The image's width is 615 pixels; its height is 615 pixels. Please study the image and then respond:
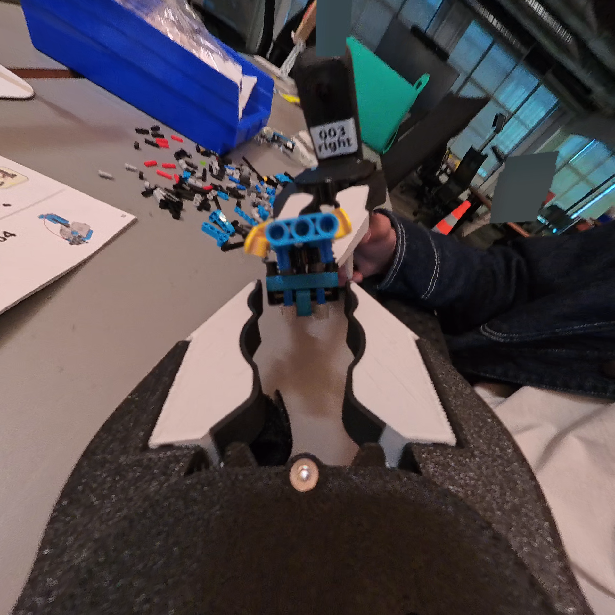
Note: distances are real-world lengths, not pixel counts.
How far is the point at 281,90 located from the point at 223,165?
3.007 feet

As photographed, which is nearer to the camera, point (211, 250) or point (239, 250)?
point (211, 250)

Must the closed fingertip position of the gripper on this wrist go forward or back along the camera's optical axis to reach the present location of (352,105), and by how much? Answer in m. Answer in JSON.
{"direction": "forward", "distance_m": 0.057}

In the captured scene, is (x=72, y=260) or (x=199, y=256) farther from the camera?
(x=199, y=256)

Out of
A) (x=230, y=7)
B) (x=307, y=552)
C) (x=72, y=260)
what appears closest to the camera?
(x=307, y=552)

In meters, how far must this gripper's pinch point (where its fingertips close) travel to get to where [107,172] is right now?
0.27

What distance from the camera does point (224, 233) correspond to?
0.28 meters

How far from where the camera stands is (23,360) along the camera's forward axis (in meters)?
0.14

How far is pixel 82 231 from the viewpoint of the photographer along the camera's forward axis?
0.21 m

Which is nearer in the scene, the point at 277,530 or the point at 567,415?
the point at 277,530

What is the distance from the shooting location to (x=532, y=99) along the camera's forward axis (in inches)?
189.47

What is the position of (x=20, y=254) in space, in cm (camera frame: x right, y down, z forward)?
(-19.0, -3.5, 17.0)

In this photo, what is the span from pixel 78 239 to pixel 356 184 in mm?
225

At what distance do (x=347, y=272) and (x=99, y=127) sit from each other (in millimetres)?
353

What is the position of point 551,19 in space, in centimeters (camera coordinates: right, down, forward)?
(329.9, -388.7, 348.5)

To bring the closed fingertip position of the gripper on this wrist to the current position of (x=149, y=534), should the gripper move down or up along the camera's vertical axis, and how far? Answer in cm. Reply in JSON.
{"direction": "down", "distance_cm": 5.3}

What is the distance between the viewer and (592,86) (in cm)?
397.5

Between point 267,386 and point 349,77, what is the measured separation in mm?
243

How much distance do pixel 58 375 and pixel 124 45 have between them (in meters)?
0.42

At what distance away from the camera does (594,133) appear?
448.6 centimetres

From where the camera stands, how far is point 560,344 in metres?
0.30

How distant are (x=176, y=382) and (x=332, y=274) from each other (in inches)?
3.21

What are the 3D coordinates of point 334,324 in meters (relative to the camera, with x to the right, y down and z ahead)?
(0.030, 0.019, 0.290)

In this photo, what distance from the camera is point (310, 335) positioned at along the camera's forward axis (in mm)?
262

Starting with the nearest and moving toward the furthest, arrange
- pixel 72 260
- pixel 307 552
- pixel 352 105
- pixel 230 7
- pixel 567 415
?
pixel 307 552 < pixel 72 260 < pixel 352 105 < pixel 567 415 < pixel 230 7

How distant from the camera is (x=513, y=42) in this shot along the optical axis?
4266mm

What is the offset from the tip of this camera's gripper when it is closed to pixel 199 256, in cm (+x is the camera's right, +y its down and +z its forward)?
(-10.8, -3.7, 10.3)
